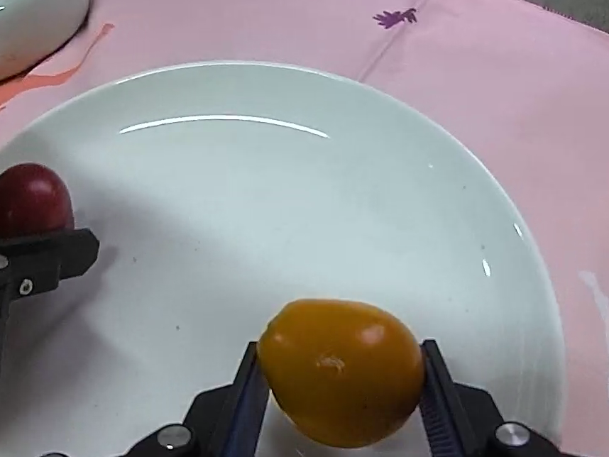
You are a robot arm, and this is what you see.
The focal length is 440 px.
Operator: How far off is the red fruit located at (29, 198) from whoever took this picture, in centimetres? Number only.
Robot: 12.2
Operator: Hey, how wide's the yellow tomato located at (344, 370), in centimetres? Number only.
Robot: 4.0
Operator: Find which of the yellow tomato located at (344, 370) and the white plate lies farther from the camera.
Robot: white plate
